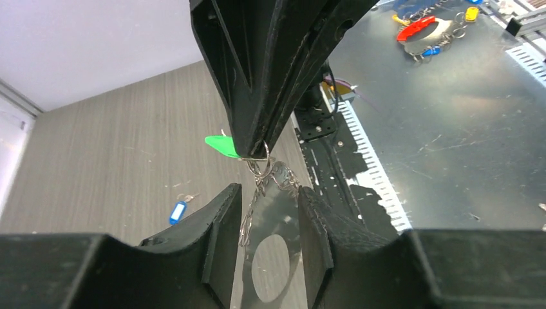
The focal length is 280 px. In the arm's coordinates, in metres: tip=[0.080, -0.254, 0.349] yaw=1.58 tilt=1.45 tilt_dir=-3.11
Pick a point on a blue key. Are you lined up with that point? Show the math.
Blue key: pixel (178, 211)
Where the gripper would land if lowered vertically: (323, 284)
Offset right in the picture: about -0.266 m
Offset up in the picture: about 0.138 m
Picture right, in the arm's axes = (cos(yaw), sin(yaw)) = (cos(1.58), sin(1.58)) = (-0.009, 1.000)
Picture up, in the arm's axes = (-sin(yaw), cos(yaw)) = (-1.000, -0.009)
Move = offset right * picture right + offset up * picture up = -0.266 * (-0.009, 1.000) + 0.138 * (-1.000, -0.009) = (-0.136, -0.267) m
New position = tip + move = (0.080, -0.254) + (-0.136, -0.267) = (-0.056, -0.521) m
Distance to move = sqrt((-0.136)^2 + (-0.267)^2) = 0.300 m
Lined up (within 0.02 m)? 0.300 >= 0.02, so no
